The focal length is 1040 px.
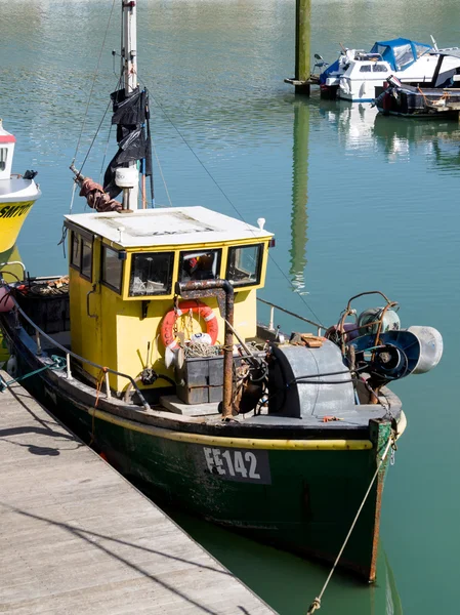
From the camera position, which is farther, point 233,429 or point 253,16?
point 253,16

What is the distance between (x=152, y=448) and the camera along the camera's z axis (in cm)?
1079

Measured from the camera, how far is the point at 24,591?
8336 millimetres

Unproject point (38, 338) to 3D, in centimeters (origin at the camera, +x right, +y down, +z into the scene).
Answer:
(-237, 39, 1286)

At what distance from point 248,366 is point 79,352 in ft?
9.07

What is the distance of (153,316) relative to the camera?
11219 millimetres

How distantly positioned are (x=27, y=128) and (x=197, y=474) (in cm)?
2650

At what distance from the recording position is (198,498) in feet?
34.9

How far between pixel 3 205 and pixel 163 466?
1247 cm

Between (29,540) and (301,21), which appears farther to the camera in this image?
(301,21)

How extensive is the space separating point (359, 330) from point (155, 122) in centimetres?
2648

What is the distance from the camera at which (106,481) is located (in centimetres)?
1028

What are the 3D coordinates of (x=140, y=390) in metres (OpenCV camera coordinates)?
(-0.97, 0.90, 11.29)

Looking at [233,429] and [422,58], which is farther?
[422,58]

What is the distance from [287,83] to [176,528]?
4033 cm

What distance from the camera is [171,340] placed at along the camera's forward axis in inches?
441

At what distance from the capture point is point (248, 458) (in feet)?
32.4

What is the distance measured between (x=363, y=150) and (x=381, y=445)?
2531 cm

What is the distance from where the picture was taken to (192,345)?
36.7 feet

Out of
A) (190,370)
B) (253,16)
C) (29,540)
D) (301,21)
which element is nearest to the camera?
(29,540)

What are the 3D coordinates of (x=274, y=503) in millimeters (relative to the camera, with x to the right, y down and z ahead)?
(424, 1889, 10000)

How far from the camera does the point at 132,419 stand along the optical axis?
10.8m

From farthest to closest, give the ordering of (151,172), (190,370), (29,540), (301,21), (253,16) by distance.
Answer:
(253,16)
(301,21)
(151,172)
(190,370)
(29,540)
